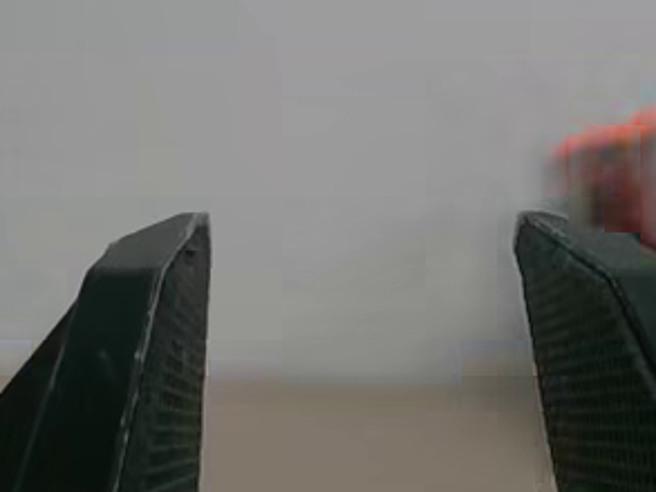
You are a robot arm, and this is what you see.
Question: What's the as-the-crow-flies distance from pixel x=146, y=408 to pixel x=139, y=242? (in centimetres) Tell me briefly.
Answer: Looks like 2.4 cm.

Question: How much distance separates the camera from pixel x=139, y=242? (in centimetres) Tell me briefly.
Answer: 8.9 cm, roughly.

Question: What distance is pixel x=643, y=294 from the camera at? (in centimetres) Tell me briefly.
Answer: Roughly 7.7 cm from the viewpoint.

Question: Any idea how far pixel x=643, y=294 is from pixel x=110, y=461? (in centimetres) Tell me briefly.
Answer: Around 4.6 cm.

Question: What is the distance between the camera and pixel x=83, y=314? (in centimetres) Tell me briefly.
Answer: Close to 7.4 cm.

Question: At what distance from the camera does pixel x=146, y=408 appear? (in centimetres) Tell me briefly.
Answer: The depth is 7.0 cm.

